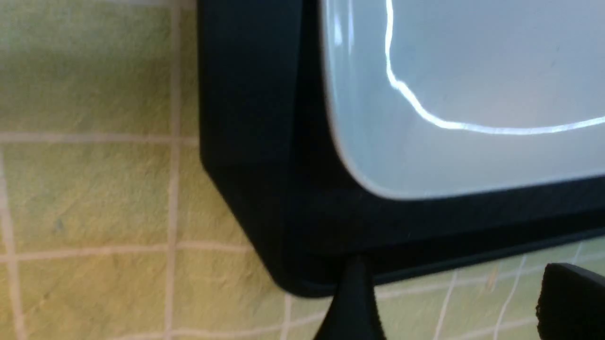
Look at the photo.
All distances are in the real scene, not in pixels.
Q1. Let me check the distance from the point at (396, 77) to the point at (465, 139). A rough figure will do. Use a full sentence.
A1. The distance from the point at (396, 77) to the point at (465, 139) is 0.04 m.

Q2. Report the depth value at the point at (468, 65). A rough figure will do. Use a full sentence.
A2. Seen from the camera, the point at (468, 65) lies at a depth of 0.15 m.

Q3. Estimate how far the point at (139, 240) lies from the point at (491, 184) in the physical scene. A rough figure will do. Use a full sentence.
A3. The point at (139, 240) lies at a distance from the point at (491, 184) of about 0.14 m.

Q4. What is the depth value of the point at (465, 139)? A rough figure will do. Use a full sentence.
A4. From the lens, the point at (465, 139) is about 0.16 m away.

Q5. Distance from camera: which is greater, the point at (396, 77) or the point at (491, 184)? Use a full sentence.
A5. Of the point at (396, 77) and the point at (491, 184), the one with the larger depth is the point at (491, 184).

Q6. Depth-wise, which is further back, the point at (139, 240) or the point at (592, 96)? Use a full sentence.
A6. Comparing the point at (592, 96) and the point at (139, 240), the more distant object is the point at (592, 96).

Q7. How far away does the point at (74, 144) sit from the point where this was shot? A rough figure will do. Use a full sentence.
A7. From the lens, the point at (74, 144) is about 0.12 m away.

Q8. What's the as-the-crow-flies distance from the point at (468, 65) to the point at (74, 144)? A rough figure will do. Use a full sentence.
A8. The point at (74, 144) lies at a distance from the point at (468, 65) of about 0.13 m.

